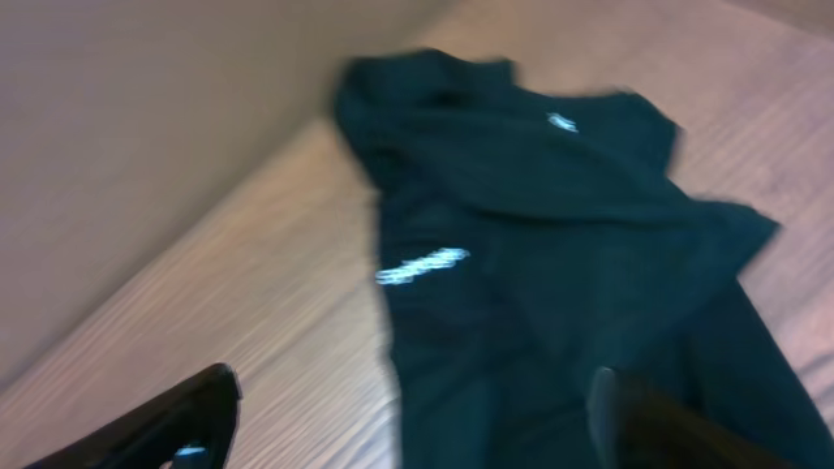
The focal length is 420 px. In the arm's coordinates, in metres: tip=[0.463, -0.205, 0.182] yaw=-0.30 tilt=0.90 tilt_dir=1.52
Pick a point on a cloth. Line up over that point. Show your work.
Cloth: pixel (560, 267)
Going straight down, the gripper lands at: (504, 414)
Gap right in the picture: about 0.042 m
Gap up in the picture: about 0.084 m
Picture right, in the arm's axes = (cos(yaw), sin(yaw)) = (cos(-0.30), sin(-0.30)) = (0.955, -0.296)
Picture up, in the arm's axes = (-sin(yaw), cos(yaw)) = (0.296, 0.955)
Move = gap right * picture right + gap up * picture up = 0.042 * (0.955, -0.296) + 0.084 * (0.296, 0.955) = (0.065, 0.068) m
Target = tip + move = (0.463, -0.205) + (0.065, 0.068) = (0.528, -0.137) m
Distance to move = sqrt(0.065^2 + 0.068^2) = 0.094 m
Lined up to begin with (within 0.02 m)? 0.094 >= 0.02, so no
